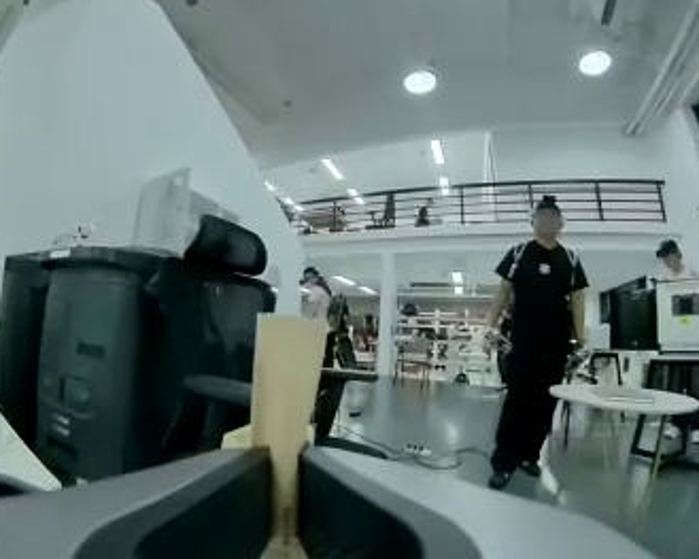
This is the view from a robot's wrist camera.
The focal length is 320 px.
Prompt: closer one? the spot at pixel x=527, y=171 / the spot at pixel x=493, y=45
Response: The spot at pixel x=493, y=45.

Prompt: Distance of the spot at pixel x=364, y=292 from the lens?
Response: About 22.1 ft.

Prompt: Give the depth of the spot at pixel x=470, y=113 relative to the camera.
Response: About 19.4 ft.

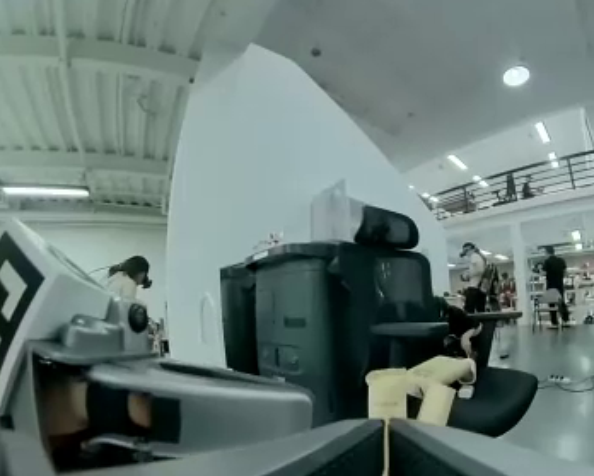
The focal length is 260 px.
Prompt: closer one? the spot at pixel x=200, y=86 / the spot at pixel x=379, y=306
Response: The spot at pixel x=379, y=306.

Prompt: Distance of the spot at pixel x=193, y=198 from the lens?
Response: About 4.7 ft.

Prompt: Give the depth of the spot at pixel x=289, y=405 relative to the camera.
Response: About 0.4 ft.

